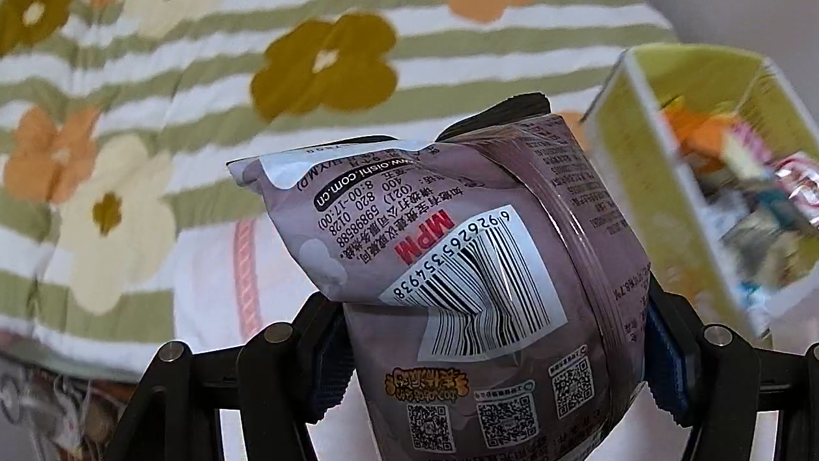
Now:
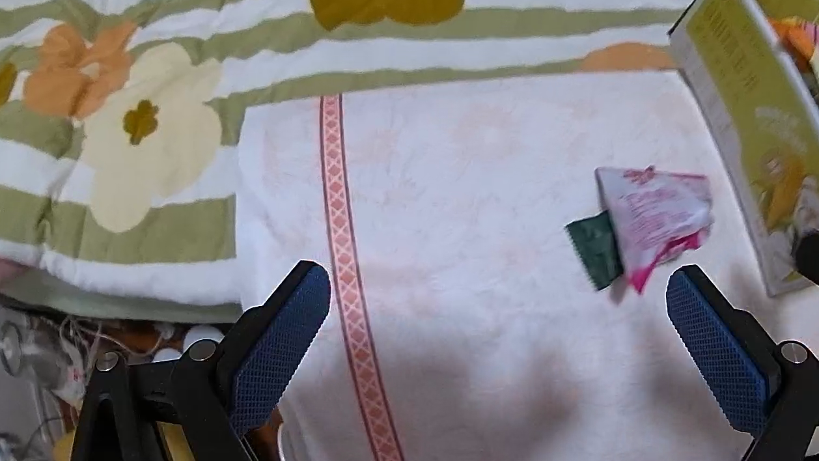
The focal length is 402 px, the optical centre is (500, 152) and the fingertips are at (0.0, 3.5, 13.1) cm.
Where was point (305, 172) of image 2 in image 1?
[225, 297]
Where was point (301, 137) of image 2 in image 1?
[221, 264]
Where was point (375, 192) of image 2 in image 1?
[283, 314]
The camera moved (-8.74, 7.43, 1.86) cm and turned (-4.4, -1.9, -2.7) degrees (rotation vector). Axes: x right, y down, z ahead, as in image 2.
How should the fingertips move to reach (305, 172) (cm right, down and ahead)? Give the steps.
Same point in image 1: (225, 297)
Lens distortion: too large to triangulate
Estimated depth: about 25.5 cm
Right of the camera: about -13.6 cm
Down from the camera: about 1.4 cm
From the fingertips = (right, down, depth) - fingertips = (-13.6, 1.4, 25.5) - (0.0, 3.5, 13.1) = (-13.6, -2.1, 12.4) cm
Would closing now pinch that exact spot? no
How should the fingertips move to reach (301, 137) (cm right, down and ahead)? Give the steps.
Same point in image 1: (221, 264)
Lens distortion: too large to triangulate
Estimated depth: about 26.7 cm
Right of the camera: about -14.5 cm
Down from the camera: about -1.1 cm
From the fingertips = (right, down, depth) - fingertips = (-14.5, -1.1, 26.7) - (0.0, 3.5, 13.1) = (-14.5, -4.6, 13.6) cm
Would closing now pinch that exact spot? no
